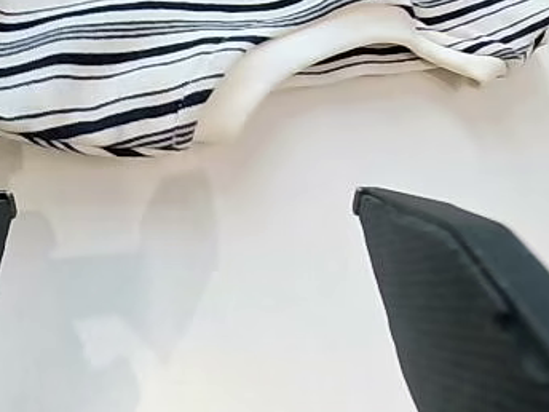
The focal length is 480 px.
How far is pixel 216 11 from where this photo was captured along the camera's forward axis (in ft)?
0.565

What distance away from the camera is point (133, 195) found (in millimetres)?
144

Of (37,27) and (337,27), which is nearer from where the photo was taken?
(37,27)

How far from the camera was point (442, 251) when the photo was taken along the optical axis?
7.5 centimetres

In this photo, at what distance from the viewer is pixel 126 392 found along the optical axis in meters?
0.128

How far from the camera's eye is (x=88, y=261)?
133 millimetres

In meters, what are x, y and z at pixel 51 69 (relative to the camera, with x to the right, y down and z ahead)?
(-0.066, -0.041, 0.134)

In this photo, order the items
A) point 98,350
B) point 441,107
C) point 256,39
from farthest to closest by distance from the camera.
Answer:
1. point 441,107
2. point 256,39
3. point 98,350

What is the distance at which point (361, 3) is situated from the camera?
0.670ft

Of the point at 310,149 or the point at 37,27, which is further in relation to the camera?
the point at 310,149

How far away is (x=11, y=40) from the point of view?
0.427 feet

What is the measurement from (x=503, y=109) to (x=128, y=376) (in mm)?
214

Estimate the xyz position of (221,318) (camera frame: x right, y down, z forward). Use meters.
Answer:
(-0.017, 0.034, 0.149)

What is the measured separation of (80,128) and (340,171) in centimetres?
9.8

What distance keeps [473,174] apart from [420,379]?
0.162 m

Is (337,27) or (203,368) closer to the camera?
(203,368)

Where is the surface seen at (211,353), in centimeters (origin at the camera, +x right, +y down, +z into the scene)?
(-1.9, 4.3, 14.5)

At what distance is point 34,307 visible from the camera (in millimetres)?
122

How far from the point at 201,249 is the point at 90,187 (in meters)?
0.040

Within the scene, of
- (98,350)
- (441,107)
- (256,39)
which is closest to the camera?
(98,350)

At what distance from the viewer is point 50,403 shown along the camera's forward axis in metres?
0.117

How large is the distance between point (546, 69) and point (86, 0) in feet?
0.808

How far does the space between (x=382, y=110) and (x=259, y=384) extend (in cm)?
12.1
